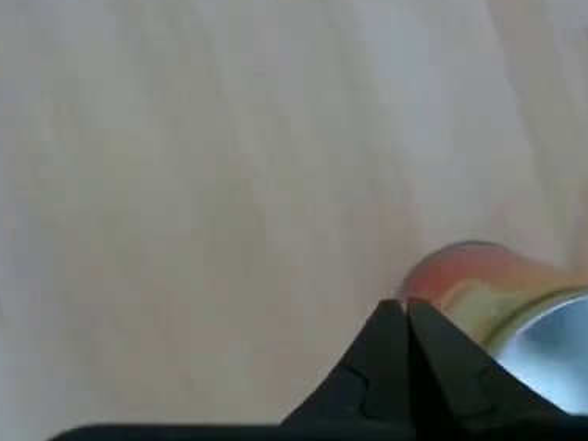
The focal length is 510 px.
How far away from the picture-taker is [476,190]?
0.24 m

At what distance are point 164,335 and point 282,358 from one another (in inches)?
2.33

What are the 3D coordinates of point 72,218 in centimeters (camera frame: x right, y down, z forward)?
(-10.5, -0.1, 25.6)

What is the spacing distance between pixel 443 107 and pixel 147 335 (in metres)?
0.18

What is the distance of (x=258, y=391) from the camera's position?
0.848 ft

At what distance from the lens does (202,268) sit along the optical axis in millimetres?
255

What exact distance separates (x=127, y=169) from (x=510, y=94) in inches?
7.44

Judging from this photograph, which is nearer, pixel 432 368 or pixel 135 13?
pixel 432 368

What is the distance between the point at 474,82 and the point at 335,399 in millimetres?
216

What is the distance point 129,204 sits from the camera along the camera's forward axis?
0.25 metres

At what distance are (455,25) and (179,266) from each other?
0.18 m

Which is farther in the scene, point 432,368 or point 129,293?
point 129,293

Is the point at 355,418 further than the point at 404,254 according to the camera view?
No

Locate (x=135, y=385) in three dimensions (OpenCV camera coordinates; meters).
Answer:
(-0.079, 0.083, 0.261)

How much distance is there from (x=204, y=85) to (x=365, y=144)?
81mm

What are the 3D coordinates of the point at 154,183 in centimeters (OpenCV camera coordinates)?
(-6.6, -1.7, 25.3)

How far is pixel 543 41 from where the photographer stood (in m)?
0.24

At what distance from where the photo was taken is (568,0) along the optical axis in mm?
236

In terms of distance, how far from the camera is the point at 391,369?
0.07m

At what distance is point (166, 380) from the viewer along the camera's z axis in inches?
10.24

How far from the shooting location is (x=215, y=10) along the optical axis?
0.805 feet
